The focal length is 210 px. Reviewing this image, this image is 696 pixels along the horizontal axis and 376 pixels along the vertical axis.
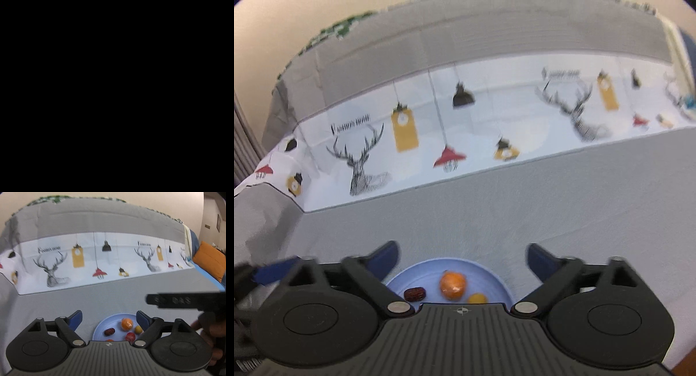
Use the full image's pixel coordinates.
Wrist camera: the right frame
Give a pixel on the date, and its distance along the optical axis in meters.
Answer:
[414,294], 0.271 meters

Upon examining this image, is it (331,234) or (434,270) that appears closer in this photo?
(434,270)

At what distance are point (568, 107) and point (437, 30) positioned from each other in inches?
16.13

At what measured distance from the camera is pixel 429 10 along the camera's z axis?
41.7 centimetres

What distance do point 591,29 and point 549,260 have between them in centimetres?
72.9

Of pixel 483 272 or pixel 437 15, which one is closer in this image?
pixel 483 272

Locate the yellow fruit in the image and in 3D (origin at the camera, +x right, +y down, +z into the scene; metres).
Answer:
(477, 298), at (0.018, 0.128, 0.247)

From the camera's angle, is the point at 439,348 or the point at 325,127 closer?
the point at 439,348

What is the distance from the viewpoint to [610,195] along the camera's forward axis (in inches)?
13.36

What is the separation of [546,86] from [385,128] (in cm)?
44.6

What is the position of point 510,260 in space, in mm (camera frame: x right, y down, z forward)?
(69, 96, 300)

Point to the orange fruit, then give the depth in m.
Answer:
(452,285), 0.259 m

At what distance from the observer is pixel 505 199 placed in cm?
39.7

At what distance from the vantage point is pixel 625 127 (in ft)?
1.583

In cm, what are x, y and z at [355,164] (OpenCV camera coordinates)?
(-30.0, -8.4, 54.7)

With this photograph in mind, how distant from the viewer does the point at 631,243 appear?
25.8 cm

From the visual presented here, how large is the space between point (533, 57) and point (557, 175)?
1.110 ft

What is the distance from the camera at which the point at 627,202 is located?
1.038ft

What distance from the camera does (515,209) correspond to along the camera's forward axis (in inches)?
14.68

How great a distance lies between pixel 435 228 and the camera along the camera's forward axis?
38.0 centimetres
